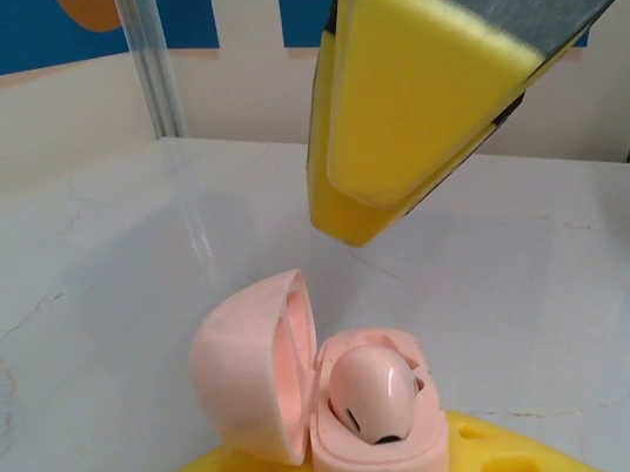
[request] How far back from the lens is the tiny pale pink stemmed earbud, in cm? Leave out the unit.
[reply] 6.6
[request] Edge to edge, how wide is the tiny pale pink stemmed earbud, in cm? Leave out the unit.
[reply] 1.3
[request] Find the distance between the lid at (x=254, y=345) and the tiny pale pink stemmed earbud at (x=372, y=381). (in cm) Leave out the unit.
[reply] 1.7
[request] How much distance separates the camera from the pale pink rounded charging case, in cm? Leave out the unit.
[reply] 6.1
